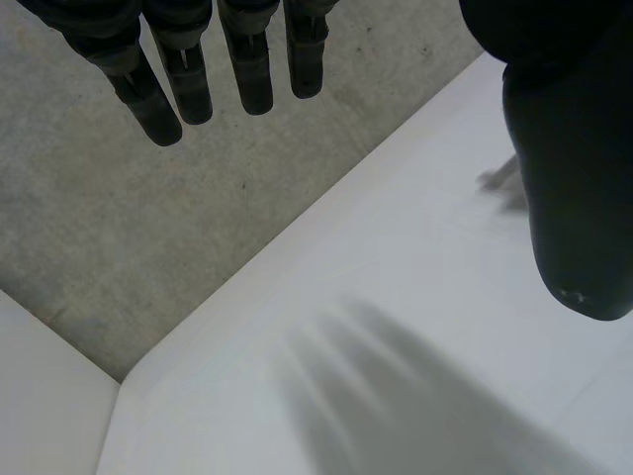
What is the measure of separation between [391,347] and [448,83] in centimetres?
62.9

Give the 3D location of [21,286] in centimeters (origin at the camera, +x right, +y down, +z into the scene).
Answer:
(-42.7, 6.6, 55.5)

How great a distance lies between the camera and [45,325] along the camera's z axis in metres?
0.566

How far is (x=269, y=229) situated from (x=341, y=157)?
0.180 meters

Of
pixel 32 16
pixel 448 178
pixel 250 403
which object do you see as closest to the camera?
pixel 250 403

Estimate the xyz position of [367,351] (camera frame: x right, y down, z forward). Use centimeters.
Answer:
(3.7, 8.2, 28.6)

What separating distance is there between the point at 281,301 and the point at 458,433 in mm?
277

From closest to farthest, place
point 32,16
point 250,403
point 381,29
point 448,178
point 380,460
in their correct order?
1. point 380,460
2. point 250,403
3. point 448,178
4. point 32,16
5. point 381,29

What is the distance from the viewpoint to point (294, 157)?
661 millimetres

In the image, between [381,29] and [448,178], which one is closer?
[448,178]

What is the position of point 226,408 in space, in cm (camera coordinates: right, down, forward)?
(-8.2, 15.2, 35.0)

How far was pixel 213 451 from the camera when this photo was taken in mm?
314

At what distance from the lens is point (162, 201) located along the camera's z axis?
1.972 feet

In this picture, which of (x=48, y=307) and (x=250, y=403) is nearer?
(x=250, y=403)

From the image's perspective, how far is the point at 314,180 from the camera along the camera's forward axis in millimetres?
678

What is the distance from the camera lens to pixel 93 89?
1.799ft

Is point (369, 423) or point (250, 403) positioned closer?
point (369, 423)

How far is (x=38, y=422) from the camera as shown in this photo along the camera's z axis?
0.414m

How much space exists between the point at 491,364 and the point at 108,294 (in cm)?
56.5

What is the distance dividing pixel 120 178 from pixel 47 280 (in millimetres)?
182

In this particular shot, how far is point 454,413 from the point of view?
20.6cm

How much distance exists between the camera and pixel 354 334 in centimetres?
31.1

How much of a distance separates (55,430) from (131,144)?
1.257 ft
